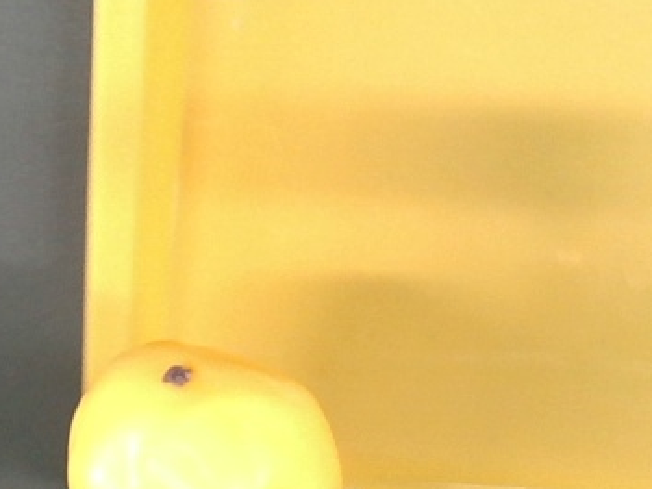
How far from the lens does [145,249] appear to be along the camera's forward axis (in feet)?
0.742

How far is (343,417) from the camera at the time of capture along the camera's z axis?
0.917 feet

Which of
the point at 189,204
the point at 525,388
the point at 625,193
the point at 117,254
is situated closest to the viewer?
the point at 117,254

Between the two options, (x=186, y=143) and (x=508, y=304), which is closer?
(x=186, y=143)

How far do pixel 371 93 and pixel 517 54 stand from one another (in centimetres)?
4.8

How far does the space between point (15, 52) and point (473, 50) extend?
14.5 centimetres

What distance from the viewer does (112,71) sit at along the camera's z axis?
20.0 cm

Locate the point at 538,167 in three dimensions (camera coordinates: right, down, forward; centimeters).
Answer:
(7.2, -2.6, 25.5)

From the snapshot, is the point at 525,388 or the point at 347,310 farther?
the point at 525,388

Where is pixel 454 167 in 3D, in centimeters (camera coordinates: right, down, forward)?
(4.3, -2.6, 25.1)

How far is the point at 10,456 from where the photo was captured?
0.271m

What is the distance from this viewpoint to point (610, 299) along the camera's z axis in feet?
0.909

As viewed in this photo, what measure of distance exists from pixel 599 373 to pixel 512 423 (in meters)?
0.038

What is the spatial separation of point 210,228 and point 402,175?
0.068m

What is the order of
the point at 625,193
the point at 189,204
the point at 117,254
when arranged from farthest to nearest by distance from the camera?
the point at 625,193 → the point at 189,204 → the point at 117,254

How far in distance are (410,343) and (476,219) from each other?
5.2cm

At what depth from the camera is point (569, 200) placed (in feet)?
0.856

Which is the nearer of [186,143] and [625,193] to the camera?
[186,143]

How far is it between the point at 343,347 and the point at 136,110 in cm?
11.7

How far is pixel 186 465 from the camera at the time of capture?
4.84 inches

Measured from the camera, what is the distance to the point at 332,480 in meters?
0.137

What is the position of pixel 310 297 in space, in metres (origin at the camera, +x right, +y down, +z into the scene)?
(-0.006, 0.019, 0.259)

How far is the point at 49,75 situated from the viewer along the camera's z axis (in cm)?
22.5
